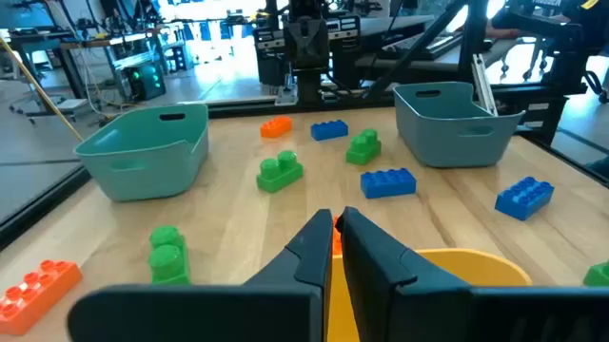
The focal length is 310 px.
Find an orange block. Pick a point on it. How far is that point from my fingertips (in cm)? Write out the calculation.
Where the fingertips would meet: at (335, 227), depth ≈ 11.0 cm
Orange block: at (29, 299), depth ≈ 25.6 cm
Ahead = object depth - fingertip depth = 25.6 - 11.0 = 14.6 cm
Right of the fingertips ≈ -24.4 cm
Down from the fingertips ≈ 8.7 cm
Total distance = √(ahead² + right² + down²) = √(14.6² + (-24.4)² + 8.7²) = 29.7 cm
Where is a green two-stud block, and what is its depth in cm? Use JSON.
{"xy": [167, 260], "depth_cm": 26.9}
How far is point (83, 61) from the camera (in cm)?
420.5
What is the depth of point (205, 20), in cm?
477.3
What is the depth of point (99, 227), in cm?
37.3
